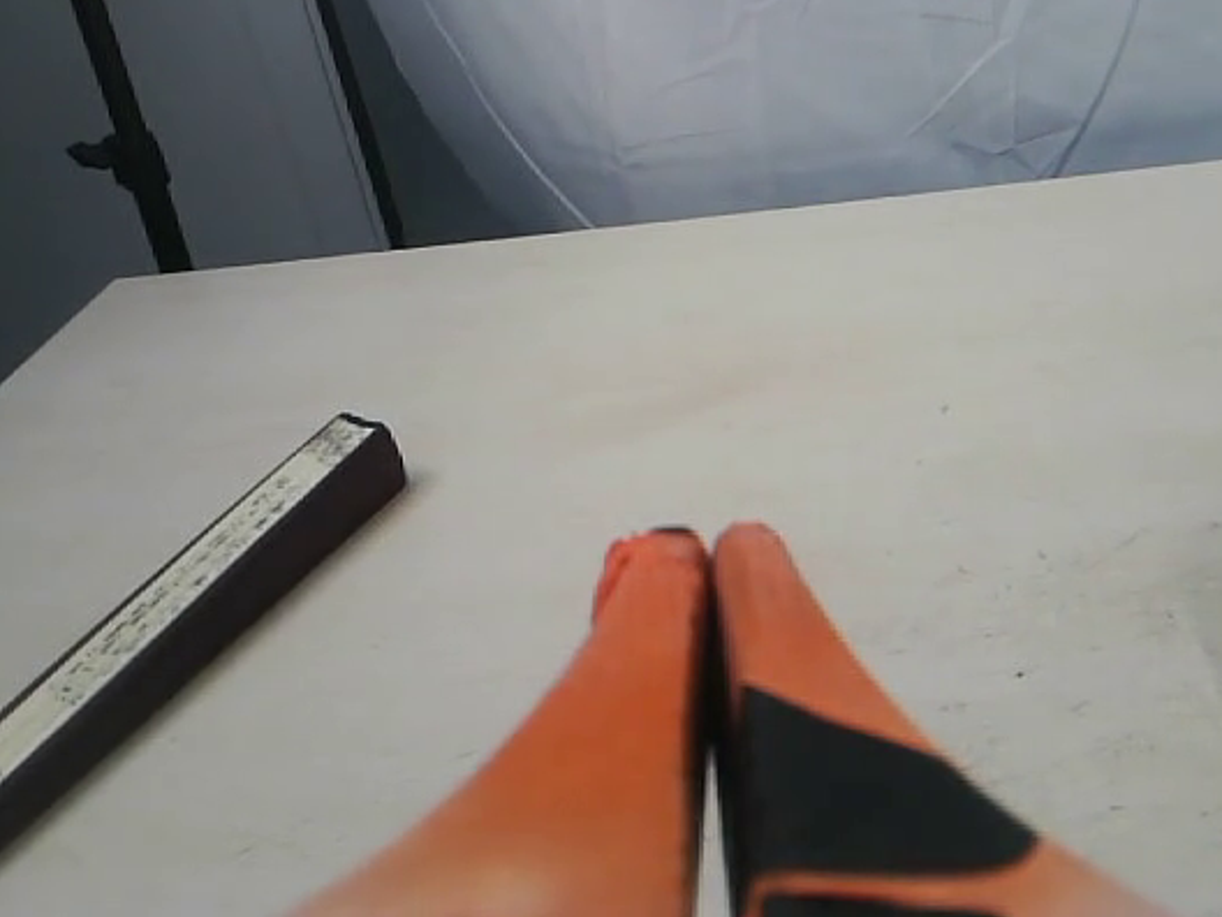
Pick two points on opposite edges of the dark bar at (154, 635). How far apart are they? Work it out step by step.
Physical size ≈ 3.5 cm
Edge pixels: (123, 600), (192, 677)
Size in the image = sqrt((192 - 123)^2 + (677 - 600)^2) = 103 px
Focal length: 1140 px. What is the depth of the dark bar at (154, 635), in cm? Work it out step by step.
Depth = focal length * physical size / size in the image = 1140 * 3.5 / 103 = 38.7 cm
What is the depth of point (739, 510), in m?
0.432
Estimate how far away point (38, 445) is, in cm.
54.1
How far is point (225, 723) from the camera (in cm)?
37.0
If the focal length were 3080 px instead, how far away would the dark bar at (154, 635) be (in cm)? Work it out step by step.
Depth = focal length * physical size / size in the image = 3080 * 3.5 / 103 = 104.7 cm
